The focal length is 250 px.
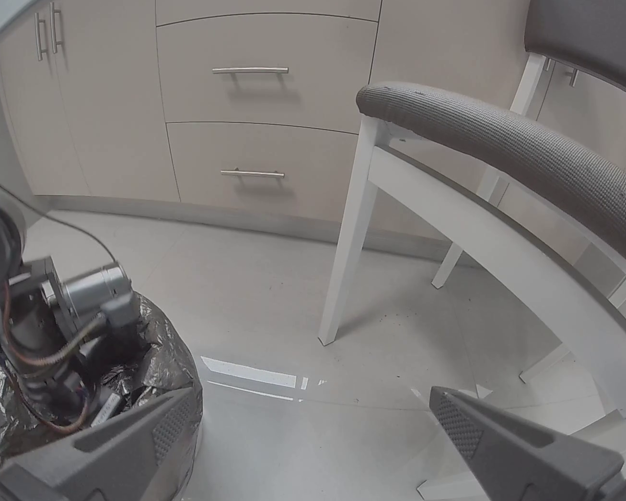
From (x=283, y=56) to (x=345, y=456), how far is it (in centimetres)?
71.9

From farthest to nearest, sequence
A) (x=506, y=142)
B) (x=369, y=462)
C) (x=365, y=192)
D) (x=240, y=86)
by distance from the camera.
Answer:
1. (x=240, y=86)
2. (x=369, y=462)
3. (x=365, y=192)
4. (x=506, y=142)

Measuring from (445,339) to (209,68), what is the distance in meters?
0.788

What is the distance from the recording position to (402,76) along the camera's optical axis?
1.335ft

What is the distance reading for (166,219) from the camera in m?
0.769

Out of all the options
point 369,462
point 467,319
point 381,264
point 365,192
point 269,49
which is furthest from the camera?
point 381,264

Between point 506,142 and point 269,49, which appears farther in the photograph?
point 269,49

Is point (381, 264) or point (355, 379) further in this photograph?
point (381, 264)

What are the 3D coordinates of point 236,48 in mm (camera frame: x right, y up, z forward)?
(-148, 400, 399)

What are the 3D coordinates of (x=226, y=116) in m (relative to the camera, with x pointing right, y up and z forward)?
(-0.187, 0.295, 0.493)

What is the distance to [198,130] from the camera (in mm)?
515

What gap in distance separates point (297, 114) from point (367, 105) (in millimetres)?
323

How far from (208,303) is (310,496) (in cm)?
43.7

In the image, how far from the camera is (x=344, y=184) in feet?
1.880

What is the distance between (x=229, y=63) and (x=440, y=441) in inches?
32.43

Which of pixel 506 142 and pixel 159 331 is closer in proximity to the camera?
pixel 506 142

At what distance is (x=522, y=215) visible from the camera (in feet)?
1.753

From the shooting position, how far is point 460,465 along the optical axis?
0.997ft

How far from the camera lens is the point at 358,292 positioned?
23.97 inches

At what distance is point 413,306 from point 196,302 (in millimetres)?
528

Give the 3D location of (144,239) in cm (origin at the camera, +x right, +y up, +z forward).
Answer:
(-52.9, 4.1, 68.4)

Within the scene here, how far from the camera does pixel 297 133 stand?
506mm

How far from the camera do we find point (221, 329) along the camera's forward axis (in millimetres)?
486
